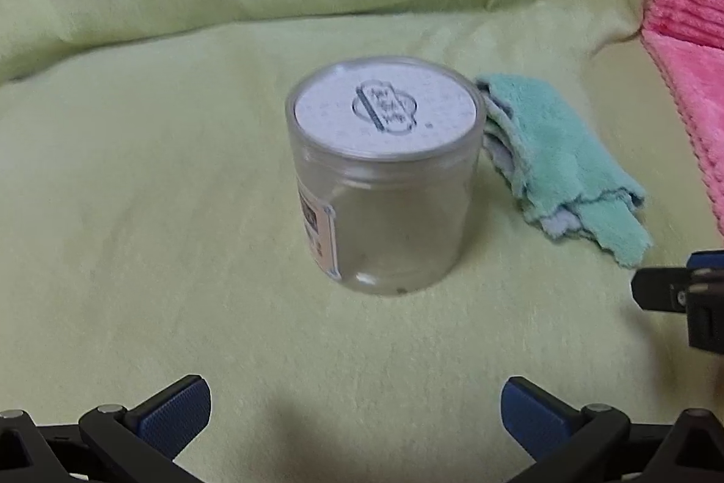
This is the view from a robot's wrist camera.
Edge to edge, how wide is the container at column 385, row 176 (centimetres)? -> 8cm
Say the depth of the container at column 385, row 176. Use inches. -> 7in
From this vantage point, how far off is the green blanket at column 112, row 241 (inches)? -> 11in
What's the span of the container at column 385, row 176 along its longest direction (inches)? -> 5in
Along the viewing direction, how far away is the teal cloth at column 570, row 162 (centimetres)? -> 24cm
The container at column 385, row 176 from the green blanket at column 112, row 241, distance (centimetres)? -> 20cm
